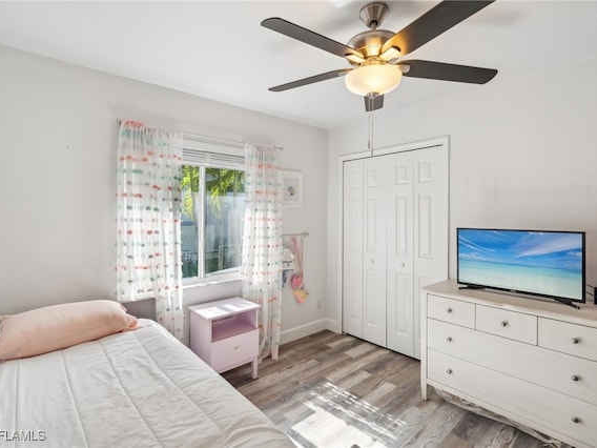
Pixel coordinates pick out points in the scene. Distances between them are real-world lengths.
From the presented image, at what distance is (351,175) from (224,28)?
7.24 ft

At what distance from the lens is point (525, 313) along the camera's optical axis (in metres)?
1.88

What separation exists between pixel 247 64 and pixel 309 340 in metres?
2.91

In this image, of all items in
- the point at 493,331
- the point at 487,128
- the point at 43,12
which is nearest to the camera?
the point at 43,12

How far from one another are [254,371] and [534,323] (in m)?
2.18

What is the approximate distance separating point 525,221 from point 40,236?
3.54 meters

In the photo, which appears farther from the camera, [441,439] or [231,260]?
[231,260]

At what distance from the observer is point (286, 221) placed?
3486mm

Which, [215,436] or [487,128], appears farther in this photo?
[487,128]

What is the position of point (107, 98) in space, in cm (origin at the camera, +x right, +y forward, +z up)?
(-146, 238, 96)

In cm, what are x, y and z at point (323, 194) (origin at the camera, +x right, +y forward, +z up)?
(32, 385, 38)

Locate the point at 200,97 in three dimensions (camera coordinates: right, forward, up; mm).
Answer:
(-902, 2833, 1169)

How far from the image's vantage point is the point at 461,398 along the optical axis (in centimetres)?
217

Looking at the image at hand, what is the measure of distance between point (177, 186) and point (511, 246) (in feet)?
8.68

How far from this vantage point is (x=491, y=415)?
213 cm

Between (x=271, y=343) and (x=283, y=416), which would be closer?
(x=283, y=416)

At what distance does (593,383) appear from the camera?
64.8 inches

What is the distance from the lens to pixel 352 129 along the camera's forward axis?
11.9 ft

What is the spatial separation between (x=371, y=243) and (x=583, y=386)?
81.0 inches

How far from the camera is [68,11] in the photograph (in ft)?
5.47

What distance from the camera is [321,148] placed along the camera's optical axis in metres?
3.82

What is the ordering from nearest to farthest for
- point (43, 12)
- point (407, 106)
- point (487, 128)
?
point (43, 12)
point (487, 128)
point (407, 106)

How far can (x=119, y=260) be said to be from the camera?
235cm
